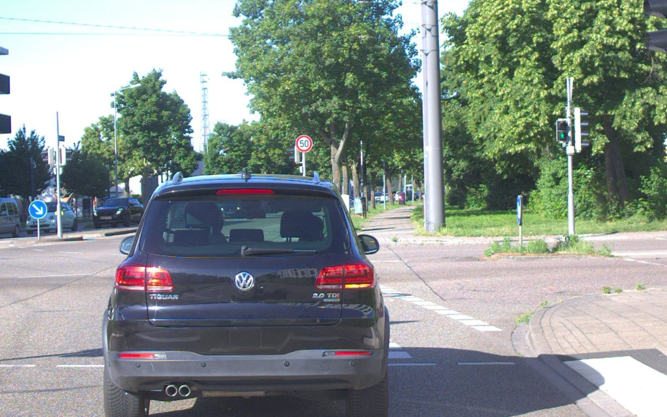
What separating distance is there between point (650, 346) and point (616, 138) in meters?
28.0

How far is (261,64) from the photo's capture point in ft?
194

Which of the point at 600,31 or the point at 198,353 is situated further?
the point at 600,31

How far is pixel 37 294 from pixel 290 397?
559 inches

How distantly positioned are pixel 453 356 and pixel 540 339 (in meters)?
1.52

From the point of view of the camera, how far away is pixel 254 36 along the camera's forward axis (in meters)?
62.1

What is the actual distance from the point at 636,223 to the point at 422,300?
2355cm

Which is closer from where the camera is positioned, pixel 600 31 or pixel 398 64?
pixel 600 31

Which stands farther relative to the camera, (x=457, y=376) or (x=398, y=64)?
(x=398, y=64)

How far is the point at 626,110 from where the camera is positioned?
40571mm

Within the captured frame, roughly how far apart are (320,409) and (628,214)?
35.0m

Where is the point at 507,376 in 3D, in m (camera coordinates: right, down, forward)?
(1.46, 1.41, 12.24)

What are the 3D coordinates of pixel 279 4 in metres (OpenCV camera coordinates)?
(-2.24, -8.39, 60.02)

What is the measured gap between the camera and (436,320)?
1725 cm

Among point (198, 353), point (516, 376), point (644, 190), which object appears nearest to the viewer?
point (198, 353)

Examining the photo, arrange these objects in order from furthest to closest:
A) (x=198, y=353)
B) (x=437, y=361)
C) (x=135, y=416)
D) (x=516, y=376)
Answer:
(x=437, y=361)
(x=516, y=376)
(x=135, y=416)
(x=198, y=353)

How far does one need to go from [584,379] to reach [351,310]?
13.6ft

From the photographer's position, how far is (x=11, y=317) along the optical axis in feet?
57.9

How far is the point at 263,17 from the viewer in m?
60.3

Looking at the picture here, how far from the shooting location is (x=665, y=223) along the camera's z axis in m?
41.0

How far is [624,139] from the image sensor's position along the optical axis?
42.9 m

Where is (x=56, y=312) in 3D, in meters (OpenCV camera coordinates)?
(-3.58, 1.34, 18.71)

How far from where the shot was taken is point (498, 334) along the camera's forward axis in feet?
51.1
